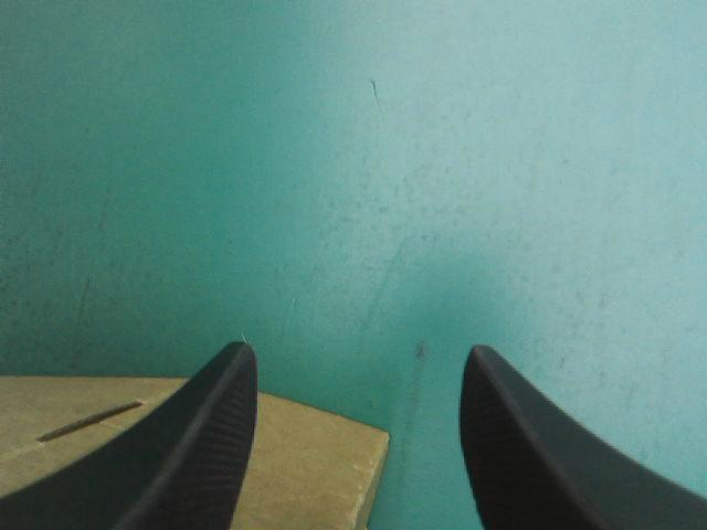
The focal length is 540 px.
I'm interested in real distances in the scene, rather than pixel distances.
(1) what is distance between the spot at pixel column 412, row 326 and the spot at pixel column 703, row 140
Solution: About 0.166 metres.
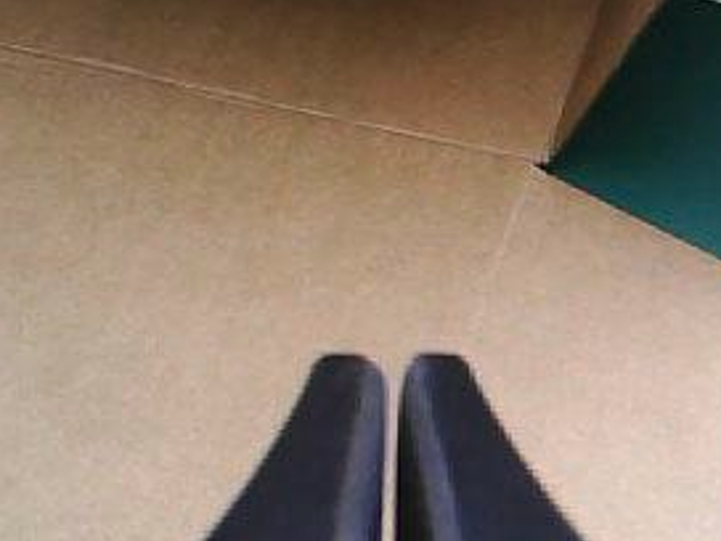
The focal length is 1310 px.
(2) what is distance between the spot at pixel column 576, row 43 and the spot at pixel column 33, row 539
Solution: About 0.215 metres.
